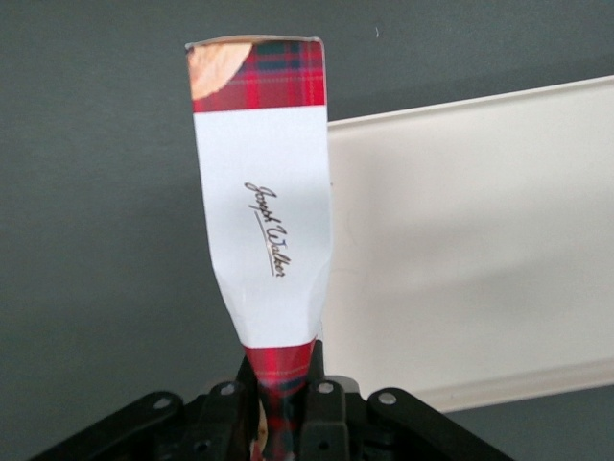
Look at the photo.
Question: What depth would a depth sensor at the camera report for the red cookie box @ x=263, y=211 in cm? Leave out the unit.
Answer: 10.5

Question: In this image, is the tray @ x=480, y=250 over 60 cm away from the camera? True or false?
Answer: false

Question: From the camera's point of view, which is nearer: pixel x=235, y=272 or pixel x=370, y=133?
Answer: pixel x=235, y=272

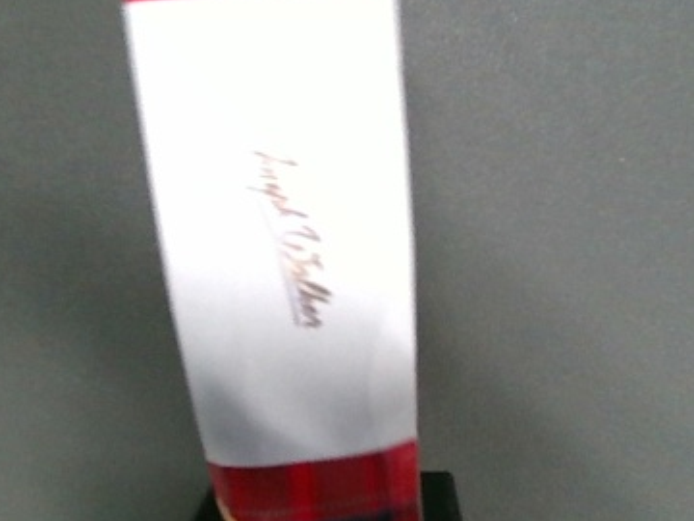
Question: What depth would a depth sensor at the camera report for pixel x=187, y=456 in cm? Leave out the unit.
Answer: 18.3

Question: In this image, is the box @ x=272, y=213 over 7.5 cm away from the camera? True or false?
Answer: true

Question: From the camera's point of view, which is nearer: pixel x=500, y=438 or pixel x=270, y=163?
Answer: pixel x=270, y=163

